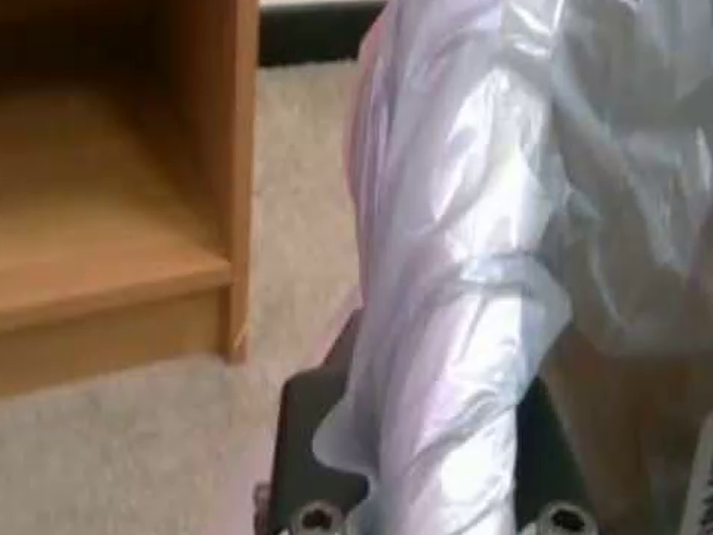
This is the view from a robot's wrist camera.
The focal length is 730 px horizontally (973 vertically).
Query: What's the as-the-crow-flies distance from the point at <685, 264> to the point at <409, 466>?
1. 11.2 cm 2. 7.5 cm
Result: 2. 7.5 cm
Query: What's the as-the-crow-flies distance from the point at <17, 480> to the point at <285, 271>?
1. 24.2 cm 2. 50.6 cm
Result: 1. 24.2 cm
Query: What's the as-the-crow-flies distance from the point at <172, 365> to the point at <544, 76>?
1. 44.0 cm 2. 22.3 cm
Result: 1. 44.0 cm
Query: Work out how far the point at <285, 271> is from the camera's viewpoint.
1. 60.0 cm 2. 108.6 cm
Result: 1. 60.0 cm
